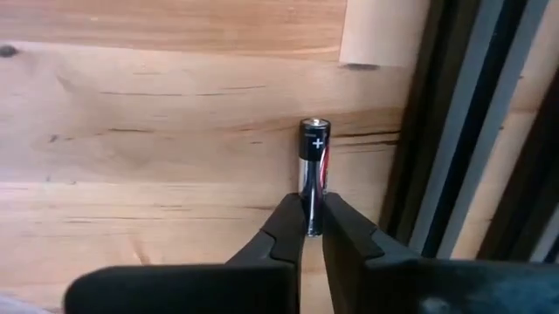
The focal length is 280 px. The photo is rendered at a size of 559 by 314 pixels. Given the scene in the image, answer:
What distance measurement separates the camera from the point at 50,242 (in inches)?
3.99

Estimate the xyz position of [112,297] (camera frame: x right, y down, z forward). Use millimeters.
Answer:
(-22, 18, 35)

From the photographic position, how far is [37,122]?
0.09 metres

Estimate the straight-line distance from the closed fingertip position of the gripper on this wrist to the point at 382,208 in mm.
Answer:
30

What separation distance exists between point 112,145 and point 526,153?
0.15m

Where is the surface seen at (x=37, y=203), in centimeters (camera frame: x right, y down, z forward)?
(-8.4, 1.6, 9.5)

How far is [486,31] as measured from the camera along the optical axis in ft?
0.26

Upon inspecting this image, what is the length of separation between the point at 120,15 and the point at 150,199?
5.9 centimetres

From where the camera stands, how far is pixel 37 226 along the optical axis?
0.323ft

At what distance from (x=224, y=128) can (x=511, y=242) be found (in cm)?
13.2

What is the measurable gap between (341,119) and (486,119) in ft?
0.15

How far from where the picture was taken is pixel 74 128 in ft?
0.29

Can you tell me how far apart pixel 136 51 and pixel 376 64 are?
0.07m

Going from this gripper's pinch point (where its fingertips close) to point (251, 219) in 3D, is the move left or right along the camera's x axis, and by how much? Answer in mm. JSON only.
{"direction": "left", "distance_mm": 23}

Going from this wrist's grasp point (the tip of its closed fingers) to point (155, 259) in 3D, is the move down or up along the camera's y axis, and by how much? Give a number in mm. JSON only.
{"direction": "down", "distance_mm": 22}

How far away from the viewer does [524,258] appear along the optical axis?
121 millimetres

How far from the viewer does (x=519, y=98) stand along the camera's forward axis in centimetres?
10.3

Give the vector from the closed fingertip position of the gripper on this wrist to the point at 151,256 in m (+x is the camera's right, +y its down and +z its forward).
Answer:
(-0.062, 0.020, 0.001)

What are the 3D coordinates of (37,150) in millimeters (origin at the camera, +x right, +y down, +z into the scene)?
(-78, -2, 88)

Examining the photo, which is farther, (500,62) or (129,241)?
(129,241)

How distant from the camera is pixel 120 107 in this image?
0.284 feet

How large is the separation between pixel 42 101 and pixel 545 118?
172 millimetres

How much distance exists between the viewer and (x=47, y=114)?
0.09 metres

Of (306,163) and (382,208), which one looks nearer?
(306,163)
